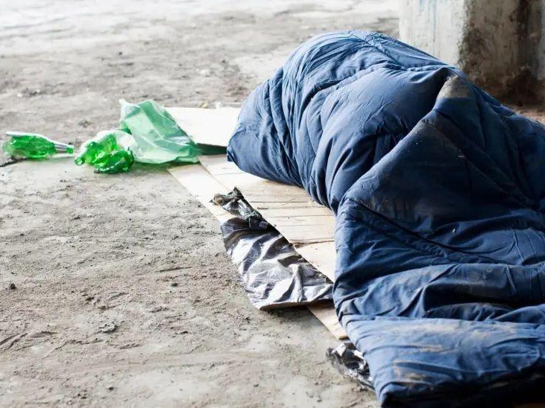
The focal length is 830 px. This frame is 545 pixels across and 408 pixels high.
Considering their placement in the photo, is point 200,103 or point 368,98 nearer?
point 368,98

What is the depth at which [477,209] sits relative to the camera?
276 centimetres

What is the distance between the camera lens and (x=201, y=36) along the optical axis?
318 inches

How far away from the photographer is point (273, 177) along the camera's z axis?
3860 millimetres

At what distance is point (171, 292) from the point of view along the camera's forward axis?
311 cm

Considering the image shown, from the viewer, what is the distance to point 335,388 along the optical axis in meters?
2.44

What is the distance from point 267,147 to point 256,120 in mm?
195

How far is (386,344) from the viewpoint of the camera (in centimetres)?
232

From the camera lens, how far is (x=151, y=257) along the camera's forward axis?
3428 millimetres

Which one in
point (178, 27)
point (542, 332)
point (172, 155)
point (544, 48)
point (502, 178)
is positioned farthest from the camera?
point (178, 27)

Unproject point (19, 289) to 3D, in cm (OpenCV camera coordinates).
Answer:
(-97, 33, 318)

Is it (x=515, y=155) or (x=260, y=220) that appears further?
(x=260, y=220)

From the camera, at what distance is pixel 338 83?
3.35 metres

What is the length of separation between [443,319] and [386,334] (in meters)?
0.17

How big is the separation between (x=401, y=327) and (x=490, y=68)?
3.56m

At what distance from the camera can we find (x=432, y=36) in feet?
18.6

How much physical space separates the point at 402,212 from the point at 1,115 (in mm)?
3738

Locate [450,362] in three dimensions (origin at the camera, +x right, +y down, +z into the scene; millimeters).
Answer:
(473, 420, 2190)

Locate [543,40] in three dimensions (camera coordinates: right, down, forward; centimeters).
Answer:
(179, -108, 545)

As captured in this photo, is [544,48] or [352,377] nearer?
[352,377]

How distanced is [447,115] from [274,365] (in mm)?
1050

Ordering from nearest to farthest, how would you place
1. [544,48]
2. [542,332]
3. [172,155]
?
[542,332]
[172,155]
[544,48]

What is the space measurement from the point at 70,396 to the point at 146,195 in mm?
1807
